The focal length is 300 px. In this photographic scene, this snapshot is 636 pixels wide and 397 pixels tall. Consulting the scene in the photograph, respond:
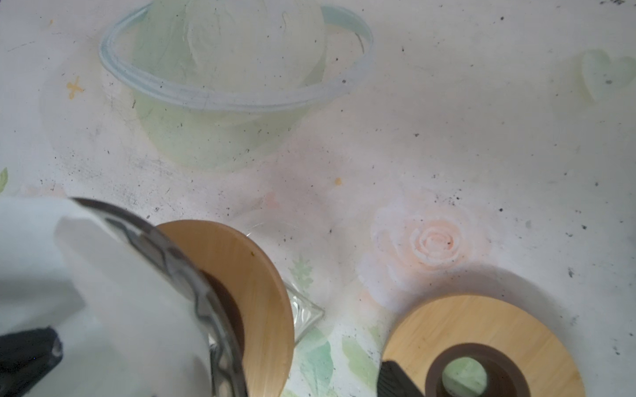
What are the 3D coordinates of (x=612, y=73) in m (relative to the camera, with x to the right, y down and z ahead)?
(0.202, -0.081, 0.229)

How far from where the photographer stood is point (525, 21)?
239mm

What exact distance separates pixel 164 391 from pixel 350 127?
0.217 metres

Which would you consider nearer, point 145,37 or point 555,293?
point 555,293

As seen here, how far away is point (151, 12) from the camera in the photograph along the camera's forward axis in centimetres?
29.0

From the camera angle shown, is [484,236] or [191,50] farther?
[191,50]

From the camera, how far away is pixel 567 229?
0.734 feet

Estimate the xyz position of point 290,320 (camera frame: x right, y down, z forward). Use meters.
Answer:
(-0.013, 0.050, 0.127)

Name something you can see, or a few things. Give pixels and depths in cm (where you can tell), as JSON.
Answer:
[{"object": "collar", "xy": [257, 295], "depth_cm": 12.7}, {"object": "filter", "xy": [13, 259]}]

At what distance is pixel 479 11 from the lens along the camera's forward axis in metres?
0.245

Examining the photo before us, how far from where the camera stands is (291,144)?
258 millimetres

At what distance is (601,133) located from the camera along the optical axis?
22.6 centimetres

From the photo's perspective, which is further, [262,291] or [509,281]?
[509,281]

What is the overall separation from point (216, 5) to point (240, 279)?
0.862 feet

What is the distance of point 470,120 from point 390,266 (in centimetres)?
12.1

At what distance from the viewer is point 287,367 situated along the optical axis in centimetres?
12.5

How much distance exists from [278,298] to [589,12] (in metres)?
0.286

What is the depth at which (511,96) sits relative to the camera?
0.236 meters
